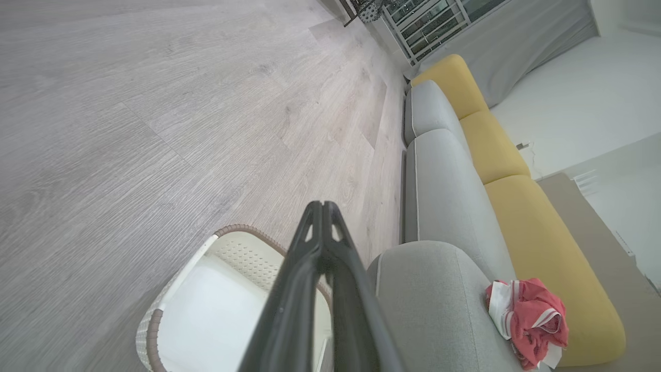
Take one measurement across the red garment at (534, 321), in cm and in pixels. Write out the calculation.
Physical size: about 10.8 cm
Edges: (508, 326), (564, 317)
Size in the image = sqrt((564 - 508)^2 + (326 - 317)^2) = 57 px
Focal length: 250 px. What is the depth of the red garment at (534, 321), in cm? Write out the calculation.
Depth = focal length * physical size / size in the image = 250 * 10.8 / 57 = 47.4 cm
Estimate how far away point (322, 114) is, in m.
1.15
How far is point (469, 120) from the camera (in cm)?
277.3
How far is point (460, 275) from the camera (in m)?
0.61
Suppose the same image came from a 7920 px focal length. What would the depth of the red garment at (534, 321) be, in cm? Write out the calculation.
Depth = focal length * physical size / size in the image = 7920 * 10.8 / 57 = 1500.6 cm
